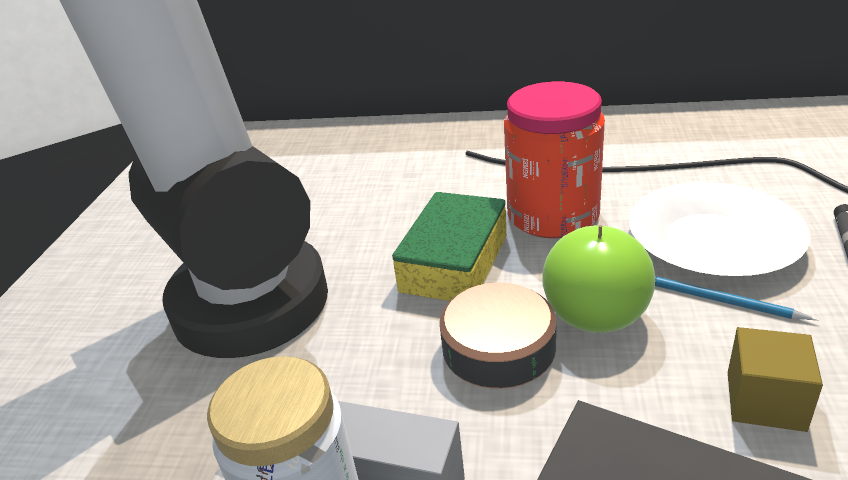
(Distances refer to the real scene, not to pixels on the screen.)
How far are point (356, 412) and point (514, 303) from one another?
15.5cm

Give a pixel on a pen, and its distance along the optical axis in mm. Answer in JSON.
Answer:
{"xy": [731, 299], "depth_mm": 529}

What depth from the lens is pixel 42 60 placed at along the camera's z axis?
301.9 centimetres

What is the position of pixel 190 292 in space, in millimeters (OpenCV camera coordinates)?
(-191, 43, 561)

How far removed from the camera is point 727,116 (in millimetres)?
795

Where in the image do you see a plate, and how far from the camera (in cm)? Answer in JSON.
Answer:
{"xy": [719, 229], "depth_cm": 60.9}

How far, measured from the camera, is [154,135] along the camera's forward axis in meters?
0.46

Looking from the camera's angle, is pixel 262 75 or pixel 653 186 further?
pixel 262 75

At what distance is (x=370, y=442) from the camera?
39.2 cm

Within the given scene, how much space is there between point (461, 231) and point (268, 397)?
29.5 cm

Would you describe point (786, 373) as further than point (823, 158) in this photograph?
No

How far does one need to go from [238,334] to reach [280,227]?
0.293 ft

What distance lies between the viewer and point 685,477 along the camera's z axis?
34.2cm

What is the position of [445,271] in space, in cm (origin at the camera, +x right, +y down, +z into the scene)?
(1.7, 2.5, 55.3)

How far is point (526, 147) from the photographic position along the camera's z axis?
1.911 ft

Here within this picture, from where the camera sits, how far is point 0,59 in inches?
115.53

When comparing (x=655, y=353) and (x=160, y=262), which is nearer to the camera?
(x=655, y=353)

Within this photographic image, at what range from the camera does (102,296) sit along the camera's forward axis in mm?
629

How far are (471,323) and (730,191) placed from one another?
305 millimetres
